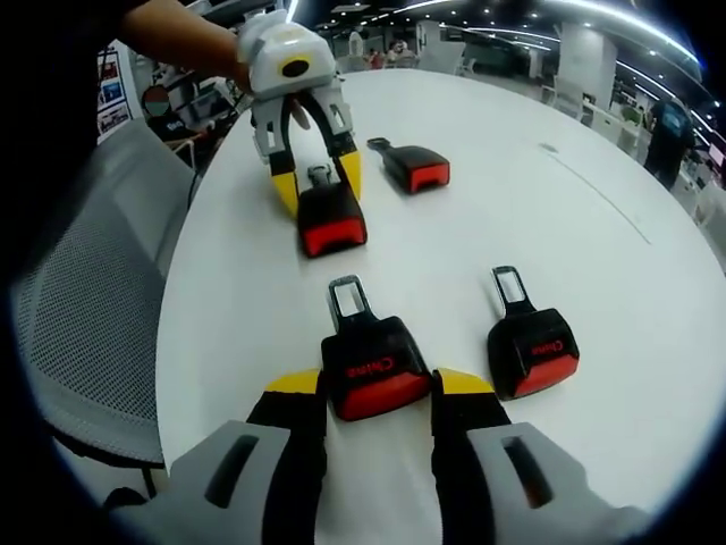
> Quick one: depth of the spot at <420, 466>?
The camera is 0.090 m from the spot at <420, 466>.
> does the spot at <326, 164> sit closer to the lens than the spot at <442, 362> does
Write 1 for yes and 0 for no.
0
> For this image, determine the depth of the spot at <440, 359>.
Maybe 0.129 m.
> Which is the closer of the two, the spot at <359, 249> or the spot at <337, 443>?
The spot at <337, 443> is the nearer one.
